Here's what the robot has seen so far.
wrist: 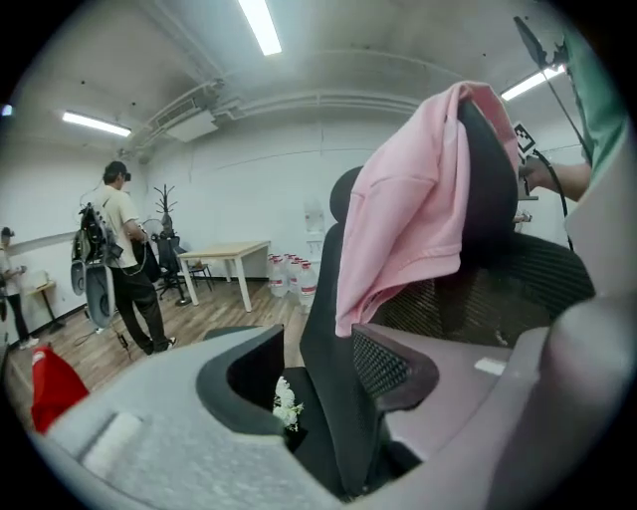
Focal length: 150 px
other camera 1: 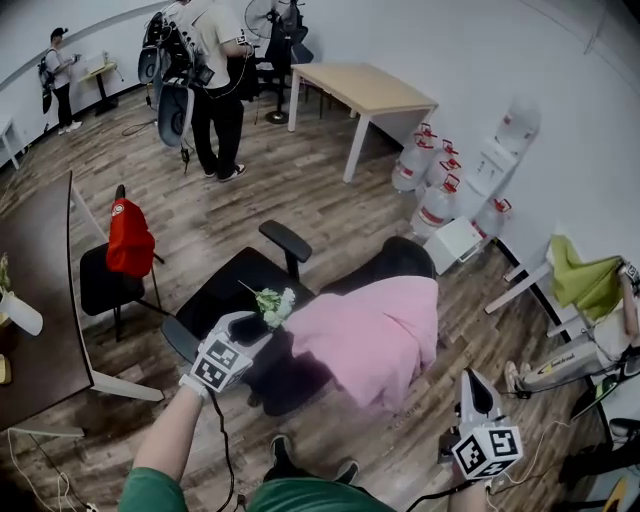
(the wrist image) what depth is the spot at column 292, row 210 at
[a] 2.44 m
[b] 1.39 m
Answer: [a]
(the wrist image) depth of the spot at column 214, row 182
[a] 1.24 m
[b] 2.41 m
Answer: [b]
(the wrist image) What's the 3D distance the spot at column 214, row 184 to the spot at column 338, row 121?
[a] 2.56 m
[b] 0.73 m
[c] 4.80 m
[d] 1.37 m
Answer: [a]
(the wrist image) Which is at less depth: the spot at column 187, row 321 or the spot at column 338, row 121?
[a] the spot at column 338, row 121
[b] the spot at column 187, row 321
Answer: [b]
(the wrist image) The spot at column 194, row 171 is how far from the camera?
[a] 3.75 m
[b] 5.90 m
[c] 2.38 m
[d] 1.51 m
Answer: [c]
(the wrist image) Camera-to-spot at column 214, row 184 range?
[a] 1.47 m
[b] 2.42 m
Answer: [b]
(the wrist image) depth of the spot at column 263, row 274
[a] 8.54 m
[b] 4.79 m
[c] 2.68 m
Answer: [c]
